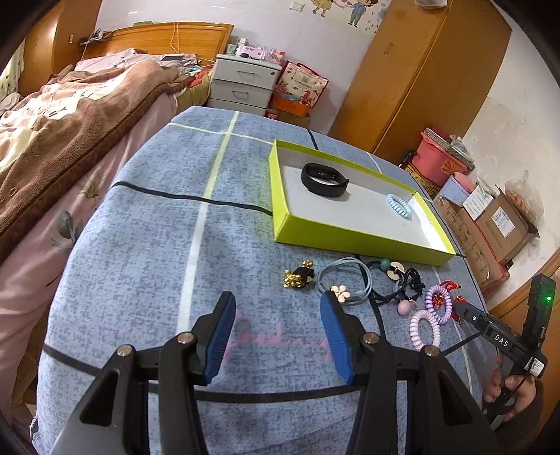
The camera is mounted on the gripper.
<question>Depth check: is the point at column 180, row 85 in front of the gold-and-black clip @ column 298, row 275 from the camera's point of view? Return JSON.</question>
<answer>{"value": false}</answer>
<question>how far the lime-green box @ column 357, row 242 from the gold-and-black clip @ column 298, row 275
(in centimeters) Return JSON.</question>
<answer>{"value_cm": 7.2}</answer>
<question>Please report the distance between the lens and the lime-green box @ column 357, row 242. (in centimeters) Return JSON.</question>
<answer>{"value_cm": 19.4}</answer>
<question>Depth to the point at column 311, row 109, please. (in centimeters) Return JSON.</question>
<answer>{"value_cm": 157.4}</answer>
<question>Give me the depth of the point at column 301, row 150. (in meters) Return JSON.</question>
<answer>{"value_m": 0.274}</answer>
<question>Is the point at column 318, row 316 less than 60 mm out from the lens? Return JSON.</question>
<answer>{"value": false}</answer>
